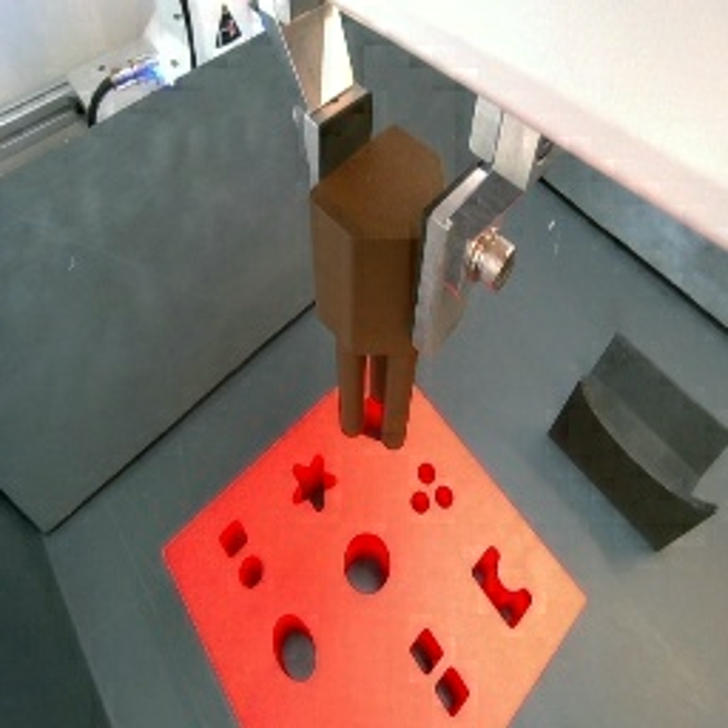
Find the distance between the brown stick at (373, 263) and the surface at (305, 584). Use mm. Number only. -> 251
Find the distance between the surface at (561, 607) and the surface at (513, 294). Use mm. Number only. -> 276
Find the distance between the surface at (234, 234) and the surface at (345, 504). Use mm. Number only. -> 234
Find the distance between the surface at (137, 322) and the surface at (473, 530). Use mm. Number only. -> 327
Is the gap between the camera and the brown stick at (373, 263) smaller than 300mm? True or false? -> True.
